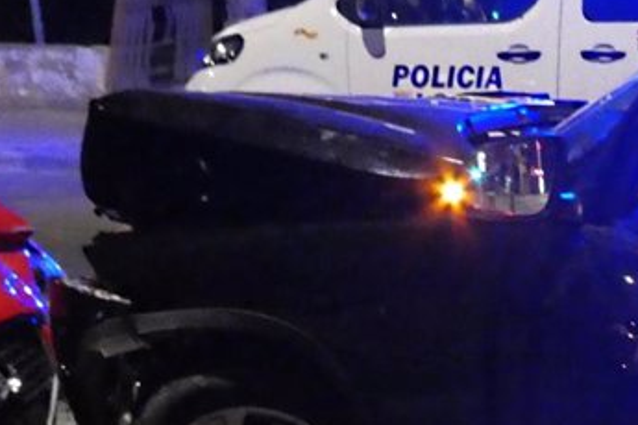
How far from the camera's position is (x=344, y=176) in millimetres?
3223

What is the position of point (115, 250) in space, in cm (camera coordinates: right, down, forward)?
(-52, 10, 337)

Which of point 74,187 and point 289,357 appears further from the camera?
point 74,187

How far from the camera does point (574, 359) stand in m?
2.79

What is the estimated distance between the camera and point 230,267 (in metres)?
3.22

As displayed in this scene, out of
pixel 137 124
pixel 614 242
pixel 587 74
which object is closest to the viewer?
pixel 614 242

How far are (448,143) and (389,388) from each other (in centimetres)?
67

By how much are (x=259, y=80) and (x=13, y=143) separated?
10.5ft

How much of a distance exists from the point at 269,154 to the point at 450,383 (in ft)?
2.44

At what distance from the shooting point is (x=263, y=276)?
319cm

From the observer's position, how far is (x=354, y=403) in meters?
3.10

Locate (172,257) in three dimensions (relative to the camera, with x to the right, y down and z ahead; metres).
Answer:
(-0.36, 0.11, 3.29)

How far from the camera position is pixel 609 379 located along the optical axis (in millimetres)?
2725

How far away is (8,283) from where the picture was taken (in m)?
3.39

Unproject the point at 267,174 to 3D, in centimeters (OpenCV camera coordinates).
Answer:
(-13, -9, 332)

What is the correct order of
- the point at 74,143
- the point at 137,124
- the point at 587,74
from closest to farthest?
the point at 137,124, the point at 587,74, the point at 74,143

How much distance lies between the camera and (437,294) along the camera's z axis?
9.96ft

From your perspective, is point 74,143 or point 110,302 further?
point 74,143

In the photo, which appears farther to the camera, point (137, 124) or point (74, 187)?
point (74, 187)

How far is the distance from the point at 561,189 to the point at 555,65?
17.0 feet

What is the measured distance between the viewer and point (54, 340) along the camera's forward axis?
11.3 ft

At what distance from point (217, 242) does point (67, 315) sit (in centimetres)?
47

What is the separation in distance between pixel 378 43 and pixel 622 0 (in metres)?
1.51
